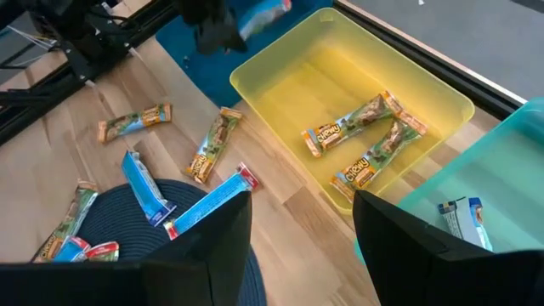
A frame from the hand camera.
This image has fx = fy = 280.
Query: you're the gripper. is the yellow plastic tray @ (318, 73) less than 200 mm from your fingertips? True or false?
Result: False.
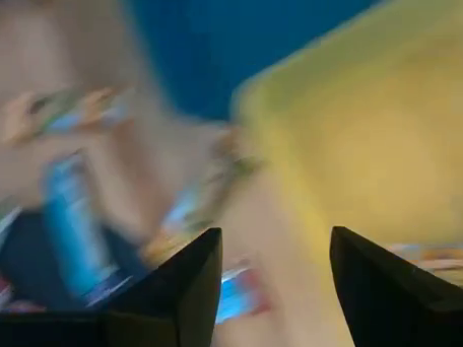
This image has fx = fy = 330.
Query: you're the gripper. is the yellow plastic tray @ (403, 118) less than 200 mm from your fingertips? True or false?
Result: True.
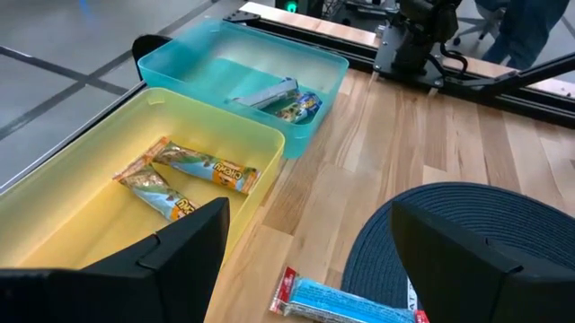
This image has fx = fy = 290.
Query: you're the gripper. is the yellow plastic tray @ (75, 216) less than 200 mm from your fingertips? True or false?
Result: False.
